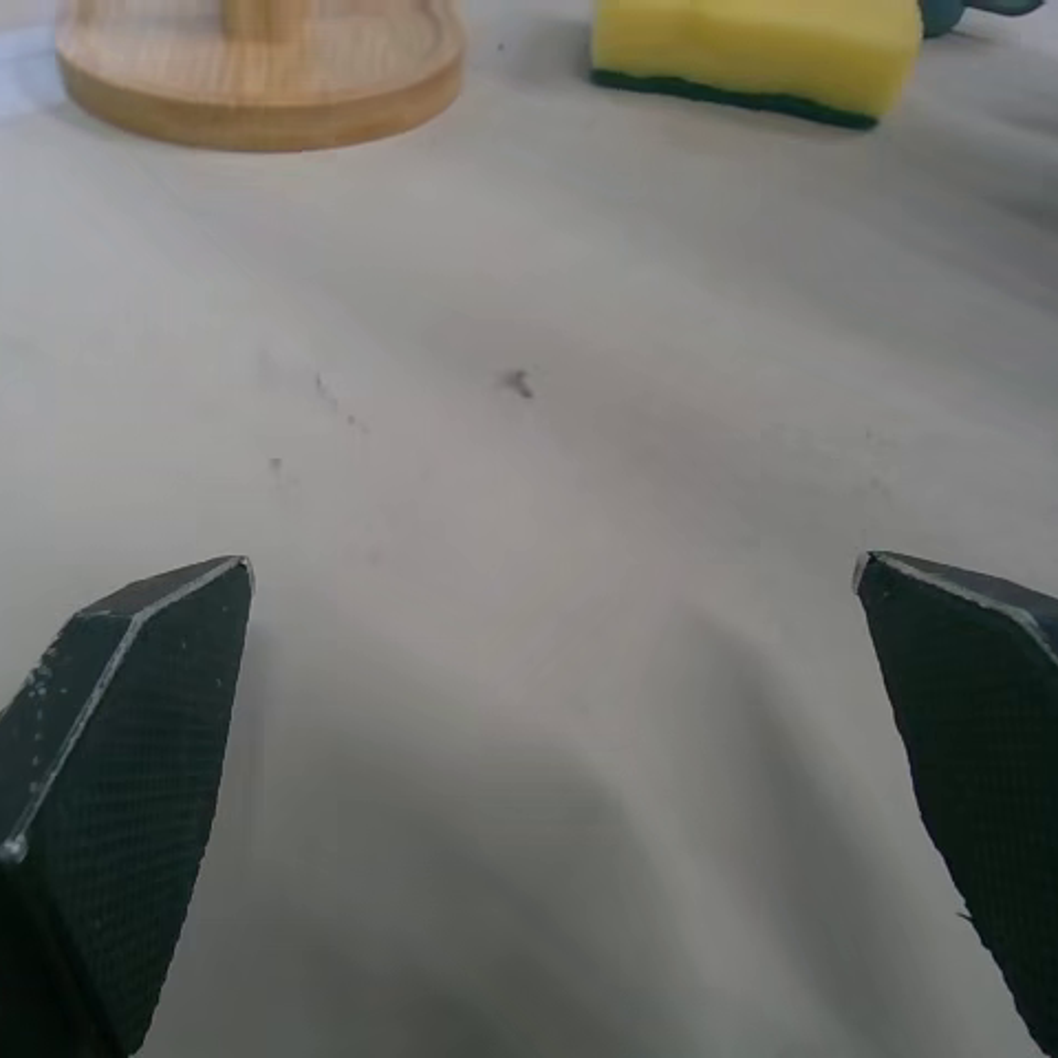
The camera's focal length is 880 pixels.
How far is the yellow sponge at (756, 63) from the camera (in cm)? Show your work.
Real span ~ 9.4 cm
Edges: (594, 63), (913, 63)
Span in pixels = 913 - 594 = 319 px
Depth = focal length * real span / span in pixels = 880 * 9.4 / 319 = 25.9 cm
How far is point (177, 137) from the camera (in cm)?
22.8
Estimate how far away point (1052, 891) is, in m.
0.067
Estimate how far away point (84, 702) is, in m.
0.064
